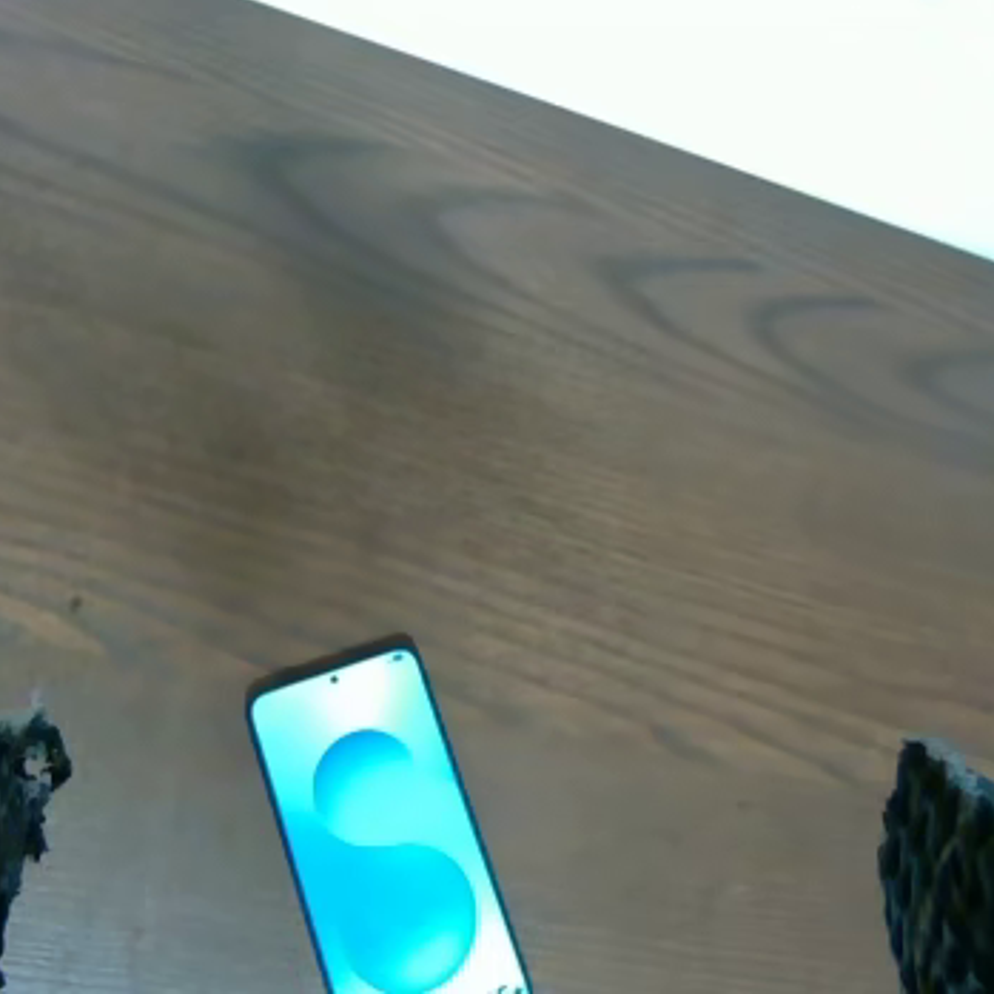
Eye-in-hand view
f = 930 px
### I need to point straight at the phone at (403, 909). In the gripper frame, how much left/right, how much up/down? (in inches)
1.0 to the left, 9.4 down

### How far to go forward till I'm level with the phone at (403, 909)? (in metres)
0.181

